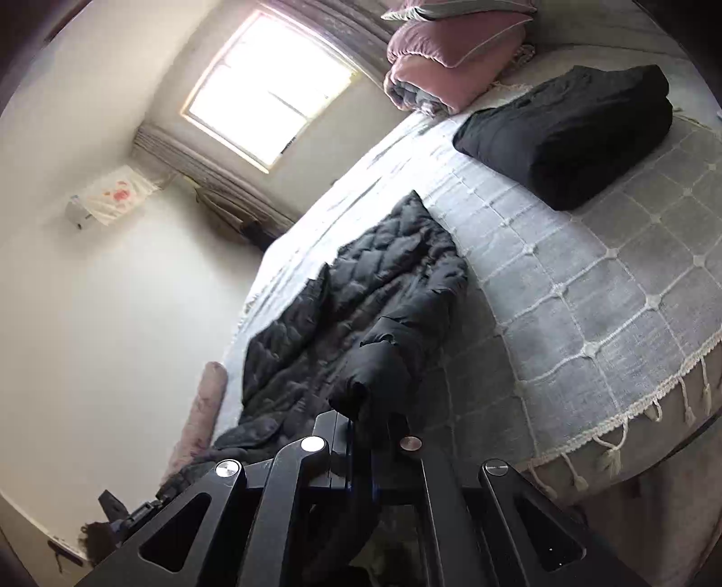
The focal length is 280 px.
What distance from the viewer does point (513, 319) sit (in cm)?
26.2

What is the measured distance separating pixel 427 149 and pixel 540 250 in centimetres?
71.1

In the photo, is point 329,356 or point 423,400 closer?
point 423,400

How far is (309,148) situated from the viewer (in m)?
2.47

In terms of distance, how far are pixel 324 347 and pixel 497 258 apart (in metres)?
0.30

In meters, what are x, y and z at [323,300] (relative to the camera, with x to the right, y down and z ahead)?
(-0.068, -0.031, 0.489)

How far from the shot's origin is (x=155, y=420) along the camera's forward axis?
1.36 m

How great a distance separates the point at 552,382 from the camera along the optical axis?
196 millimetres

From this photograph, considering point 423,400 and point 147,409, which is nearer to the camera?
point 423,400

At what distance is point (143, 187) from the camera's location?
2.03 metres

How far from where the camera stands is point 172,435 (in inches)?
55.11

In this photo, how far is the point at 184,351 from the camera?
1784 millimetres

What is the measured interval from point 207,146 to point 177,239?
119.2 cm

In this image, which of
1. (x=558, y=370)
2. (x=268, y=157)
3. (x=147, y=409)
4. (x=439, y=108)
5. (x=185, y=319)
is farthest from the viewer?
(x=268, y=157)

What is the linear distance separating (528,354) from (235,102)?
3508mm

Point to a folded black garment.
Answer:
[573, 127]

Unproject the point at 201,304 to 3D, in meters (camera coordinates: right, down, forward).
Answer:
(-1.360, -0.118, 2.104)

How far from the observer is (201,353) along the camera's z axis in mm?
1887
